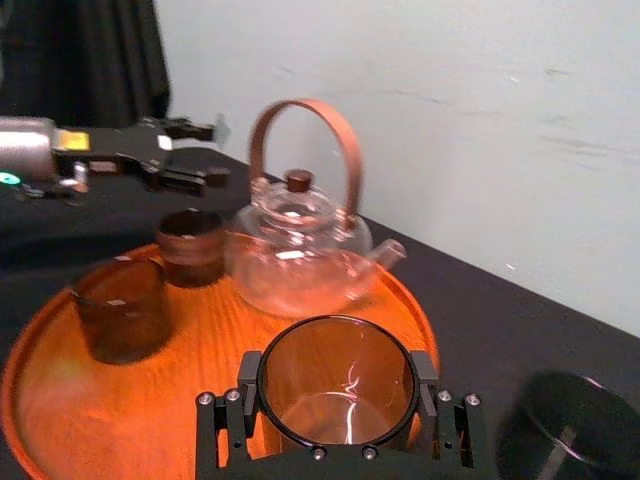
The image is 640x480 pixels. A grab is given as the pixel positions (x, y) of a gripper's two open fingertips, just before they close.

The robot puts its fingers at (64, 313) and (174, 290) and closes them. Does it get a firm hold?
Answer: Yes

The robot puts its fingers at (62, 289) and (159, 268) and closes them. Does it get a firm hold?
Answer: No

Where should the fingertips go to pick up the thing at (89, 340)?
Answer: [[60, 319], [175, 288]]

